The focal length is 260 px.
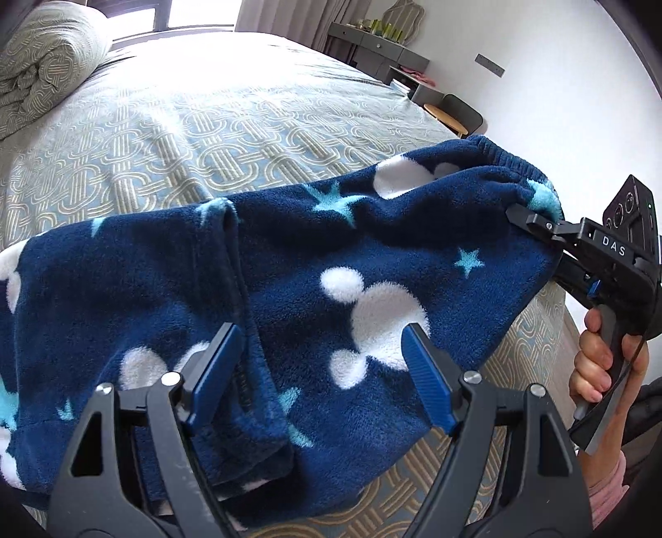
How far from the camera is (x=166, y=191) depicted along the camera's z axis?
0.730 ft

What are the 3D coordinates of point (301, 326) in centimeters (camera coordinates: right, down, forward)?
(-1.2, 3.7, 15.2)

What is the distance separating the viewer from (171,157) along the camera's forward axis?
25.0cm

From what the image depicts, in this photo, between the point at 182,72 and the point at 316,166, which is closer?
the point at 316,166

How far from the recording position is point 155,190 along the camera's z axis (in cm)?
21.9

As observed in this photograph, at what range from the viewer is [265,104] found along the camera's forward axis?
38.2cm

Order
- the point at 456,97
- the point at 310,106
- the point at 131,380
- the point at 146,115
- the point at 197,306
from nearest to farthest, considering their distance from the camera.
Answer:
1. the point at 131,380
2. the point at 197,306
3. the point at 146,115
4. the point at 310,106
5. the point at 456,97

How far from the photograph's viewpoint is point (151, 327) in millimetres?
113

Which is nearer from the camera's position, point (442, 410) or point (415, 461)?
point (442, 410)

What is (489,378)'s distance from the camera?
0.691ft

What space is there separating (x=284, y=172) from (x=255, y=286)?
176 mm

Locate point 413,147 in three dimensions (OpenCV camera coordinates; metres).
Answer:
(0.191, -0.240, 0.457)

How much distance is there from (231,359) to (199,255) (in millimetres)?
65

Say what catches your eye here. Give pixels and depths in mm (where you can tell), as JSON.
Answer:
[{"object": "bed", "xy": [248, 137], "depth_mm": 309}, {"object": "rolled duvet", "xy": [41, 62]}, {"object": "dresser", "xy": [381, 50], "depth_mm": 1603}]

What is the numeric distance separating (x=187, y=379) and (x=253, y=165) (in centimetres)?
26.0

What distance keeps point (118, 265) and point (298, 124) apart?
34.6cm

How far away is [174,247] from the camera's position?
13.4cm

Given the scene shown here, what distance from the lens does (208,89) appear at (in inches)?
14.98
